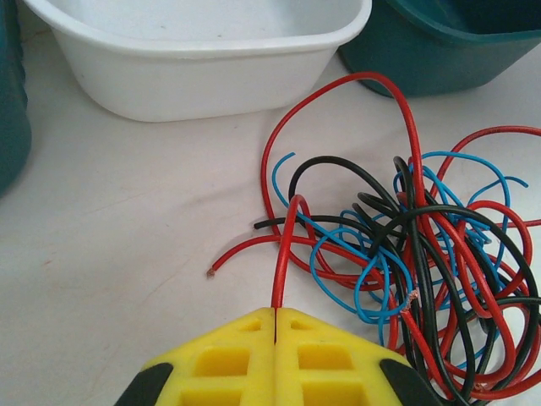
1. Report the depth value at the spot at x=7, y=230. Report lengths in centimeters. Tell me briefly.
Estimated at 14.3 centimeters.
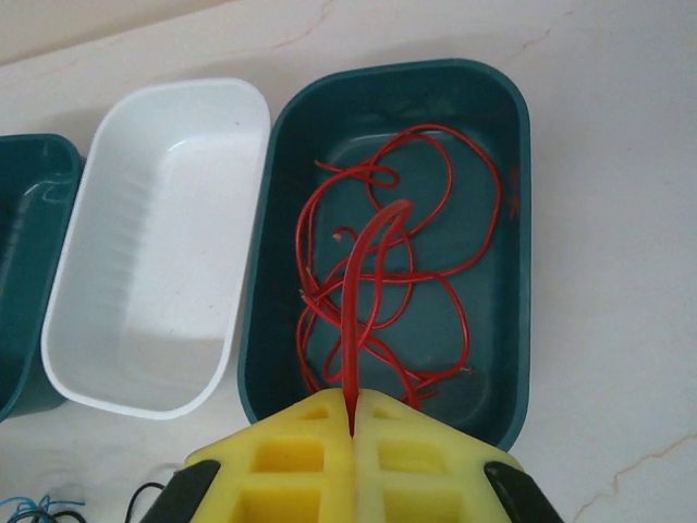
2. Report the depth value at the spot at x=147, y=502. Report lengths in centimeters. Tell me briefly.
Estimated at 32.9 centimeters.
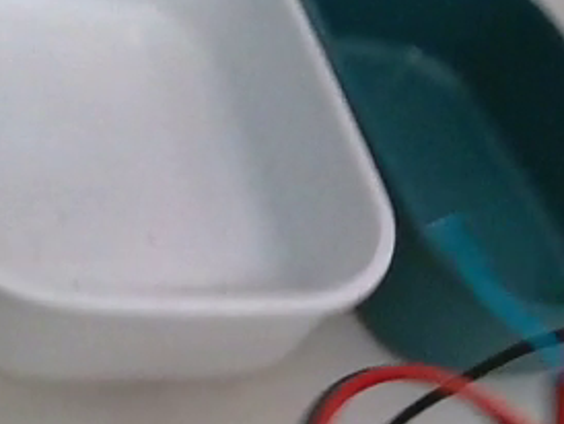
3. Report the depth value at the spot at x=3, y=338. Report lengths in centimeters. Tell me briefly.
Estimated at 23.4 centimeters.
